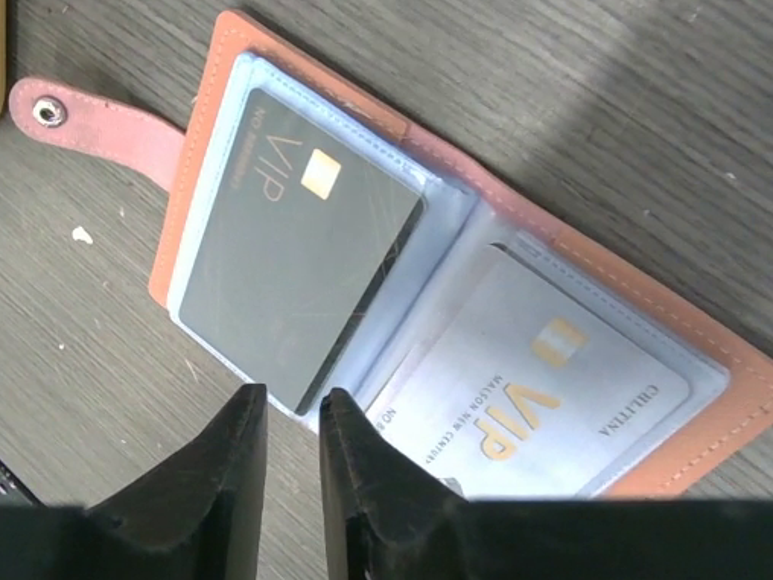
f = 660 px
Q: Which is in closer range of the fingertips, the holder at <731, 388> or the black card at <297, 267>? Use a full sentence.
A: From the fingertips, the nearer of the holder at <731, 388> and the black card at <297, 267> is the black card.
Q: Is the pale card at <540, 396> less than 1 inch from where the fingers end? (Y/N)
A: N
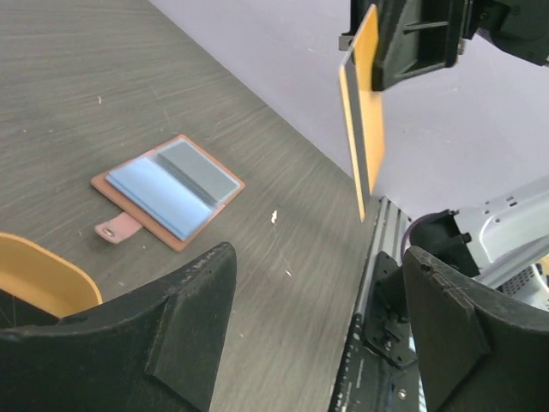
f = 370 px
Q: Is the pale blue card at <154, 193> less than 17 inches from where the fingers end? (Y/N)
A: Y
